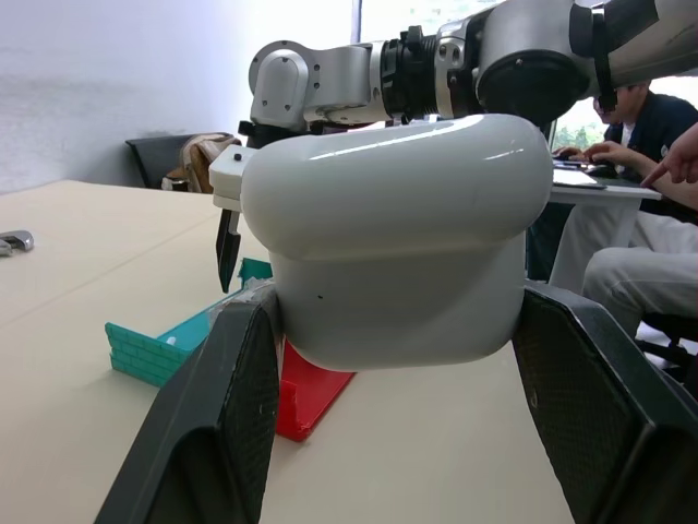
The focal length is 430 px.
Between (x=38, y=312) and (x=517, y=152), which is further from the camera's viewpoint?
(x=38, y=312)

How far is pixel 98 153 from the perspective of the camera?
3.290 ft

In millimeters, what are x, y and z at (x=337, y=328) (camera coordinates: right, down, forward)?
(-2, 13, 90)

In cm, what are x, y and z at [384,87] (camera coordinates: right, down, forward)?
(2.8, -13.1, 31.8)

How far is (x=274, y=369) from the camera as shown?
0.283ft

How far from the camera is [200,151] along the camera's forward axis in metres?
1.025

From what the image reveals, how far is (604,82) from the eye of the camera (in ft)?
0.898

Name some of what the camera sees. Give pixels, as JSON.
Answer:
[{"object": "person", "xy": [644, 218]}]

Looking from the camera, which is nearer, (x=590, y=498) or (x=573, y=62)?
(x=590, y=498)

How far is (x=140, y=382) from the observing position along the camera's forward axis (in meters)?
0.299

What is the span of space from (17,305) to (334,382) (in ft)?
1.020

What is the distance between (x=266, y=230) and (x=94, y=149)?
1.107 meters

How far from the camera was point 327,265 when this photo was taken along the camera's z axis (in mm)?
85

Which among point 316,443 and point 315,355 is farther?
point 316,443

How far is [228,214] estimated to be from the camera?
0.344 metres

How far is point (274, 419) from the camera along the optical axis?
0.084 metres

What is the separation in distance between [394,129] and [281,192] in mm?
23
